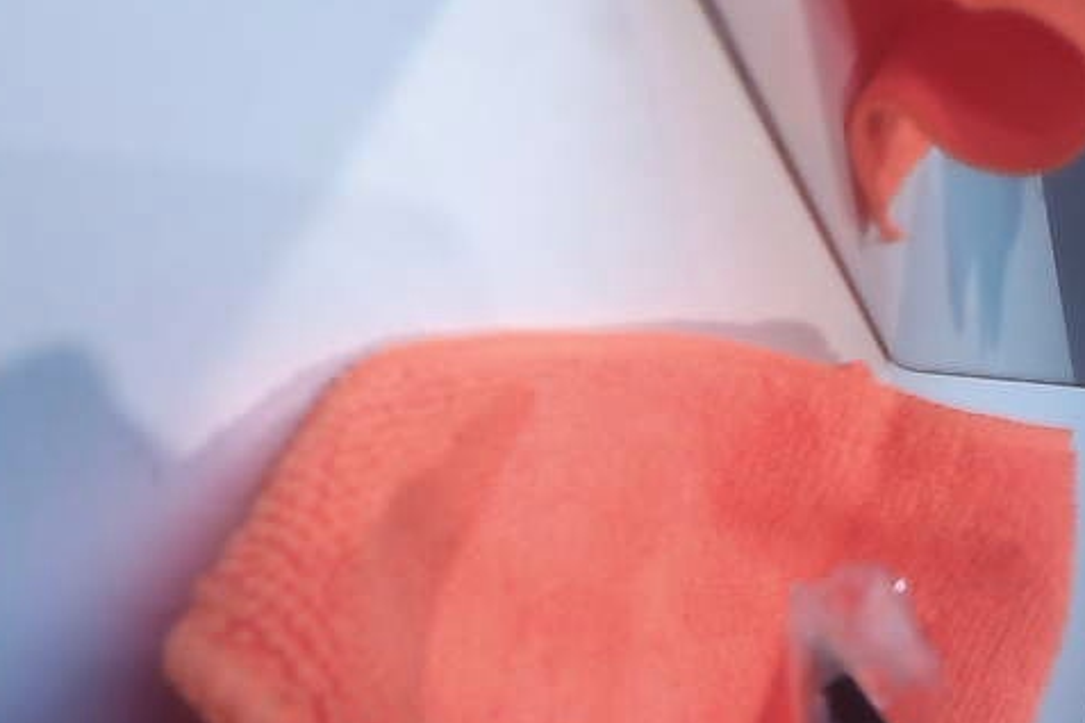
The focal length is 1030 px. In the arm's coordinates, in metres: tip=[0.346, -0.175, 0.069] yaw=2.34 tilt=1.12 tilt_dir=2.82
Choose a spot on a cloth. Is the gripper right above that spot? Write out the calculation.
Cloth: pixel (497, 592)
Where the gripper would land: (358, 618)
Gap right in the image ≈ 0.028 m
Gap up in the image ≈ -0.008 m (measured parallel to the ground, though from here the point appears above the landing spot)
Image right, in the arm's axes = (cos(yaw), sin(yaw)) = (cos(2.34), sin(2.34)) = (-0.696, 0.718)
Image up, in the arm's axes = (-sin(yaw), cos(yaw)) = (-0.718, -0.696)
Move = gap right × image right + gap up × image up = 0.028 × (-0.696, 0.718) + (-0.008) × (-0.718, -0.696) = (-0.014, 0.026) m
Goal = tip + move = (0.346, -0.175) + (-0.014, 0.026) = (0.332, -0.149) m
Length of the move = √((-0.014)² + 0.026²) = 0.030 m
Lined up (within 0.02 m)? 0.030 ≥ 0.02, so no
